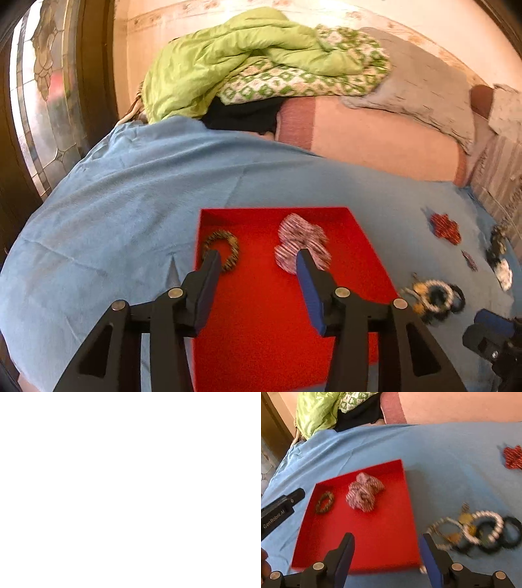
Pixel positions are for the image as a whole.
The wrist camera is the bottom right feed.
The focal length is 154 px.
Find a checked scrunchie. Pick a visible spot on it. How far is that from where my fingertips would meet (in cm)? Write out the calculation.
Where the fingertips would meet: pixel (388, 539), depth ≈ 12.9 cm
Checked scrunchie: pixel (364, 494), depth ≈ 30.7 cm
Forward = object depth − fingertip depth = 30.7 − 12.9 = 17.8 cm
Right of the fingertips ≈ -4.5 cm
Down from the fingertips ≈ -4.1 cm
Straight-line distance = √(forward² + right² + down²) = √(17.8² + (-4.5)² + (-4.1)²) = 18.8 cm
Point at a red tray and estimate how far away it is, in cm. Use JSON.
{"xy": [379, 544], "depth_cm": 25.9}
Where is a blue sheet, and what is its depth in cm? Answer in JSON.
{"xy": [439, 444], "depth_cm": 40.3}
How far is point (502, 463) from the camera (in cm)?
28.5
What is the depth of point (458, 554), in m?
0.203
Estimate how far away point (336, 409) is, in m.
0.636
